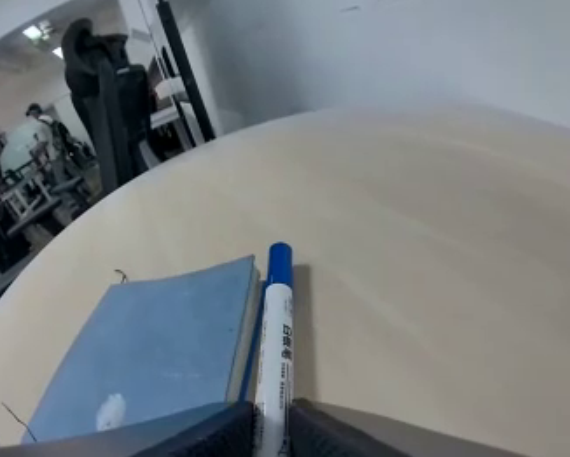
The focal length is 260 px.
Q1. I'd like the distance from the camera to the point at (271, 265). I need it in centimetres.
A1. 15.8

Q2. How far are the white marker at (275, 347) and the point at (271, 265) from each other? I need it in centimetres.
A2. 5.2

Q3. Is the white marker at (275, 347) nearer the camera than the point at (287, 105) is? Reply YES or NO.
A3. YES

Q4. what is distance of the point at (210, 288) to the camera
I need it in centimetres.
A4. 16.6

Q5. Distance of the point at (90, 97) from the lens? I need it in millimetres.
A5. 666

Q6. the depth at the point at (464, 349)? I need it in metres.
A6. 0.105

